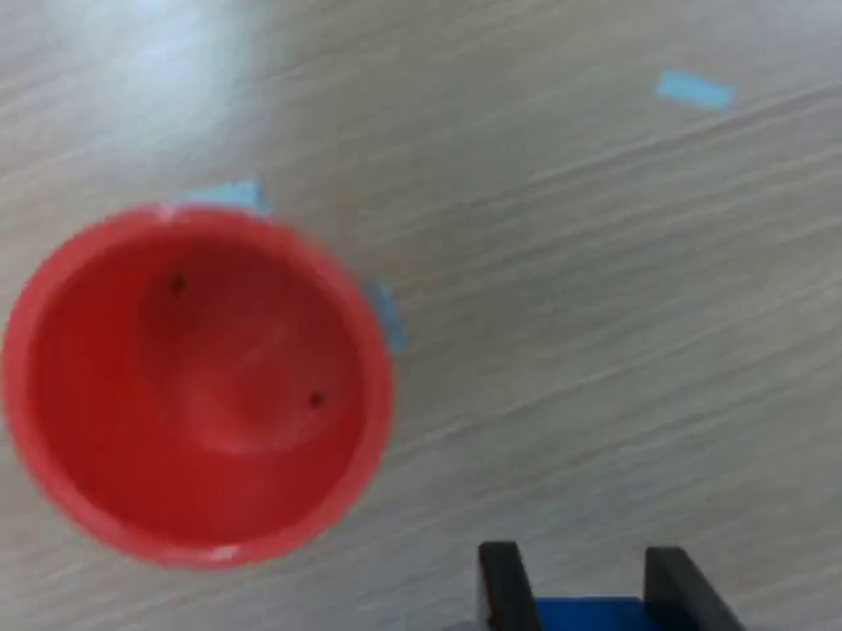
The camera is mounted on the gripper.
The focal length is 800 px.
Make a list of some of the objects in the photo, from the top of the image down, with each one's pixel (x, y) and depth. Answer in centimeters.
- blue tape piece: [690, 88]; 26.1 cm
- blue tape piece: [250, 196]; 26.4 cm
- blue tape piece: [379, 296]; 27.1 cm
- red plastic cup: [191, 385]; 26.8 cm

